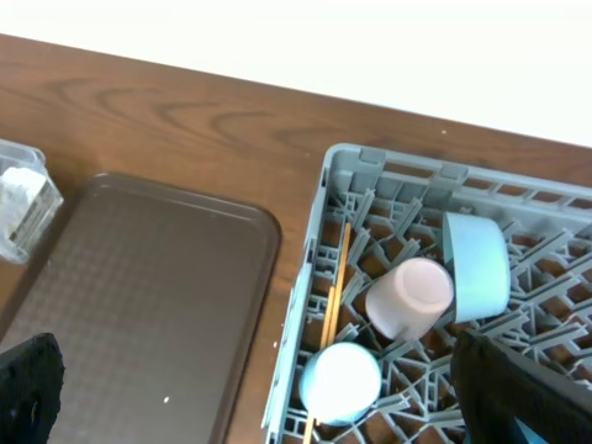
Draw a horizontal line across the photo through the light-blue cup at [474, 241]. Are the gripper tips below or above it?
Below.

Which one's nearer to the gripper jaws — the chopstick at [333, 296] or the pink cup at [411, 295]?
pink cup

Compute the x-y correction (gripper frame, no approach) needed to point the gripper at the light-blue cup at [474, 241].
Right by 21.6 centimeters, down by 10.5 centimeters.

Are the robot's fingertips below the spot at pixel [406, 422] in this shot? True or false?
False.

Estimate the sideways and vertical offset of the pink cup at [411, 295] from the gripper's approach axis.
Right by 15.5 centimeters, down by 15.1 centimeters.

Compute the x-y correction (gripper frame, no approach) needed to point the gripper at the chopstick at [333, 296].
Right by 9.9 centimeters, down by 20.4 centimeters.

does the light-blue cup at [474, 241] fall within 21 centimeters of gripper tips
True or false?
False.

